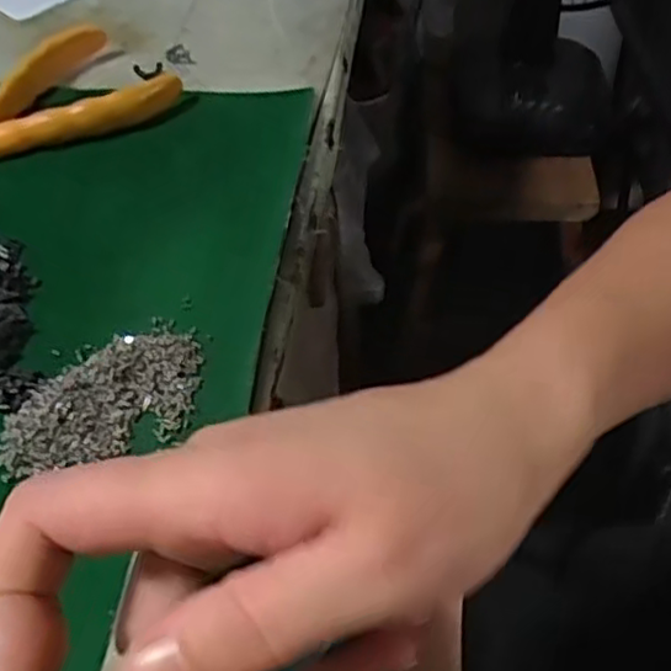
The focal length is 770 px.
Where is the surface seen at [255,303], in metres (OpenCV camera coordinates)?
(-0.030, -0.013, 0.324)

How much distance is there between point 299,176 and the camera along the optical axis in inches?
14.93

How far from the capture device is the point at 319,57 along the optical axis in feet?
1.519

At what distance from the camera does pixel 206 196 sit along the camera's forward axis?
15.03 inches

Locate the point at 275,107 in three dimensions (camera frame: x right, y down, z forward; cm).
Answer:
(-2.9, -12.2, 43.1)

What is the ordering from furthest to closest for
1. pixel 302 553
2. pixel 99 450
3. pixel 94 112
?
pixel 94 112, pixel 99 450, pixel 302 553

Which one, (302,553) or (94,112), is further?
(94,112)

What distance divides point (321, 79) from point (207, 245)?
0.482ft

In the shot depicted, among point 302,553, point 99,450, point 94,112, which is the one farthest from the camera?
point 94,112

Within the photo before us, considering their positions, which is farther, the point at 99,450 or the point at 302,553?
the point at 99,450

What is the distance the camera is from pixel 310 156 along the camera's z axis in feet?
1.319

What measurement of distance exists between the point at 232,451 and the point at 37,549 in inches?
1.80

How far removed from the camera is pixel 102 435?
0.975 ft

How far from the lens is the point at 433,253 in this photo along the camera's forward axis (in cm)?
103.9

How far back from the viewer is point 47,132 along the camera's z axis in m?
0.409

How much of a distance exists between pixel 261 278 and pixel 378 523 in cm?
18.3

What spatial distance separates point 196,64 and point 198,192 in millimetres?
124

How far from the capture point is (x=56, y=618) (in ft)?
0.596

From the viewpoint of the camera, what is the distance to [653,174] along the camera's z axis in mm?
862

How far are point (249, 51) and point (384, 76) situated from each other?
1.737ft

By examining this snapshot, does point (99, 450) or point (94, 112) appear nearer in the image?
point (99, 450)

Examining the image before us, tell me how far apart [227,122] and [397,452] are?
297mm

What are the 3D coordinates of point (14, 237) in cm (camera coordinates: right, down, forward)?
(-13.8, -4.3, 37.5)
